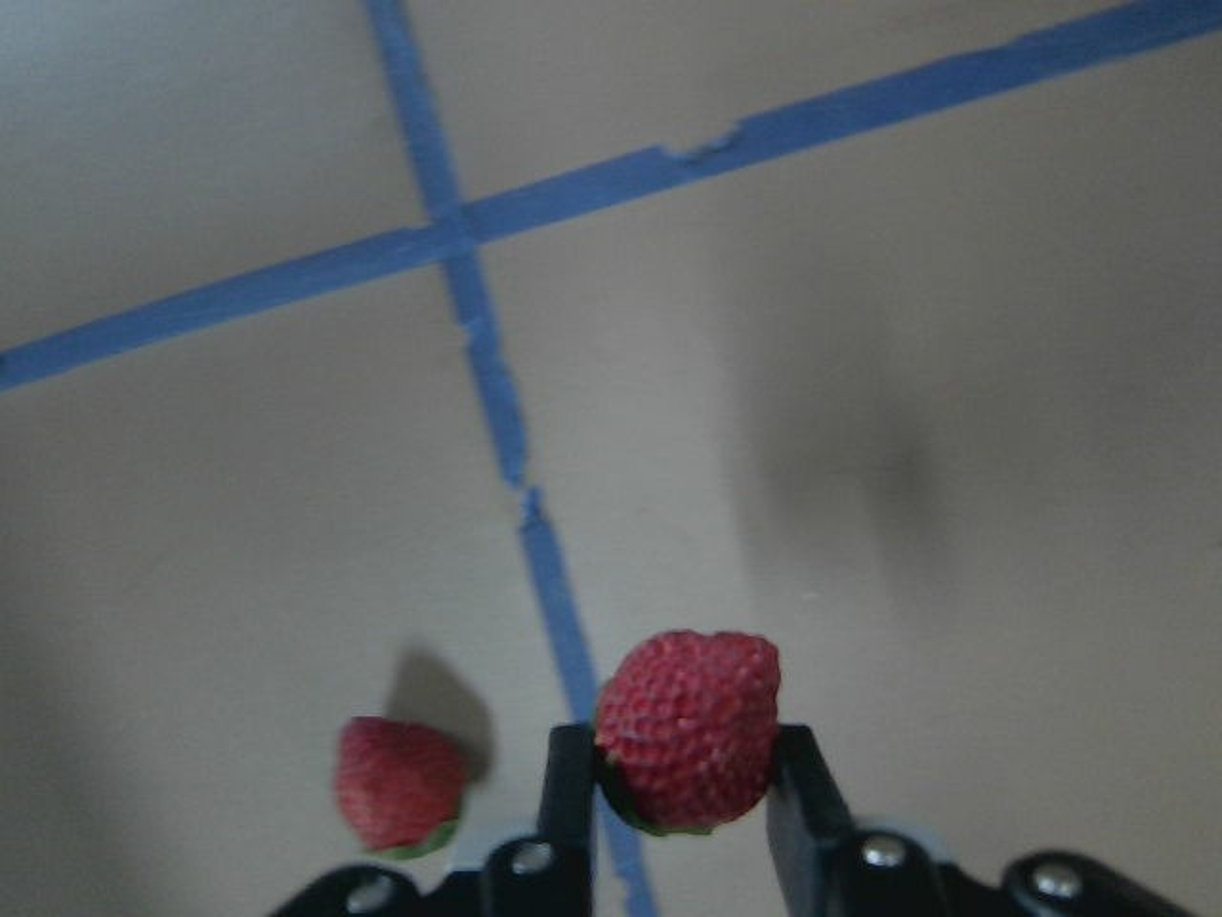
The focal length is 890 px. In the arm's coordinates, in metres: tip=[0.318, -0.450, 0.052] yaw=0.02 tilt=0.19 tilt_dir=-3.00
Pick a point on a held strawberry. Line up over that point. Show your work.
Held strawberry: pixel (688, 726)
Going straight down, the gripper lands at: (681, 780)
Error right in the picture ≈ 0.004 m
Error up in the picture ≈ 0.021 m
Picture right, in the arm's axes = (cos(yaw), sin(yaw)) = (cos(0.02), sin(0.02)) = (1.000, 0.020)
Picture up, in the arm's axes = (-sin(yaw), cos(yaw)) = (-0.020, 1.000)
Move = error right · picture right + error up · picture up = 0.004 · (1.000, 0.020) + 0.021 · (-0.020, 1.000) = (0.004, 0.021) m
Target = tip + move = (0.318, -0.450) + (0.004, 0.021) = (0.322, -0.429) m
Distance to move = √(0.004² + 0.021²) = 0.021 m
Already lined up (within 0.02 m)? 0.021 ≥ 0.02, so no
